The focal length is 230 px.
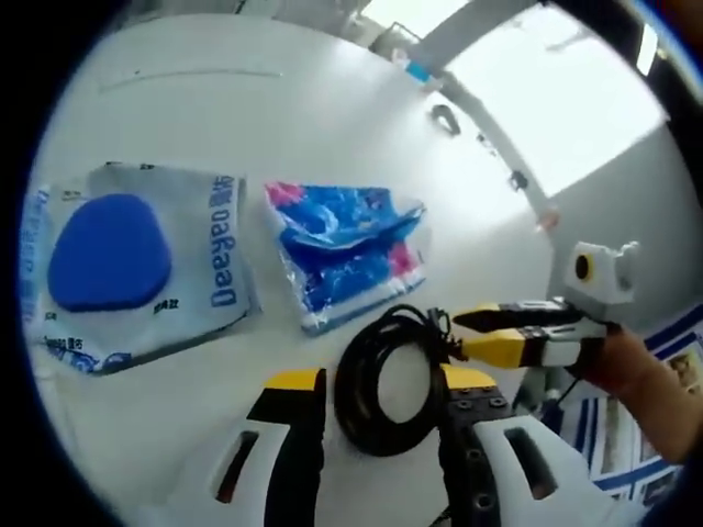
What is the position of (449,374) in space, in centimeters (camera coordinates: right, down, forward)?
(3.5, 4.8, 9.6)

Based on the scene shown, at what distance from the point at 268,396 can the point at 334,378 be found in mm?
69

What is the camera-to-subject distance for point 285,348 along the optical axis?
12.9 centimetres

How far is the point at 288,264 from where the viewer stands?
12.4 cm

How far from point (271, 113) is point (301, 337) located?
23.3 cm

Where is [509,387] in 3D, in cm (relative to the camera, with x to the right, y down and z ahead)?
(19.8, 17.1, 26.9)

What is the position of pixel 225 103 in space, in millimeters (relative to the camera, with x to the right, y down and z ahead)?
(-158, -177, 162)

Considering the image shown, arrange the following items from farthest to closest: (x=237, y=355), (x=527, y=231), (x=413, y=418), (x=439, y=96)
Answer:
(x=439, y=96), (x=527, y=231), (x=413, y=418), (x=237, y=355)

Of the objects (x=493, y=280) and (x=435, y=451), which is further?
(x=493, y=280)

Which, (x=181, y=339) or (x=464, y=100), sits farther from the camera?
(x=464, y=100)

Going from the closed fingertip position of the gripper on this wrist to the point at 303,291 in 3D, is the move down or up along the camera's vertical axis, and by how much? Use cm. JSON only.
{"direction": "up", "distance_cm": 3.8}

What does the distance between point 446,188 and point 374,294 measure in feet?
0.919

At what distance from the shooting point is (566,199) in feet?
4.542

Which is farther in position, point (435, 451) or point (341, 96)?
point (341, 96)

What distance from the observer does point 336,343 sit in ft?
0.498

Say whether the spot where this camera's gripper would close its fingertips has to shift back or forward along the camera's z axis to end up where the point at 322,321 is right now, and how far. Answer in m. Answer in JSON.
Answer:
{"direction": "forward", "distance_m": 0.020}

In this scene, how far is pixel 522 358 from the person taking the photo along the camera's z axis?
125 mm

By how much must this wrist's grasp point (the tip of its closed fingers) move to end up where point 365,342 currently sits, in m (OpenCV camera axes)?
(-0.003, -0.001, 0.032)

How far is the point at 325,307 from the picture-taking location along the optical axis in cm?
14.8

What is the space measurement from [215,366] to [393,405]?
0.419 feet

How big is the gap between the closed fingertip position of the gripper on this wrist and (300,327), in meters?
0.049

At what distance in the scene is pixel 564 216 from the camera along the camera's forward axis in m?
1.433

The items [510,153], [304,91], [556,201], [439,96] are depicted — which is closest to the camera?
[304,91]

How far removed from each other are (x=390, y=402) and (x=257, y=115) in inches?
11.68

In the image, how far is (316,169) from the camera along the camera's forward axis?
20.4 cm

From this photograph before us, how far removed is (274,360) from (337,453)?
0.076 metres

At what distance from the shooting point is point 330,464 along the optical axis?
0.110 meters
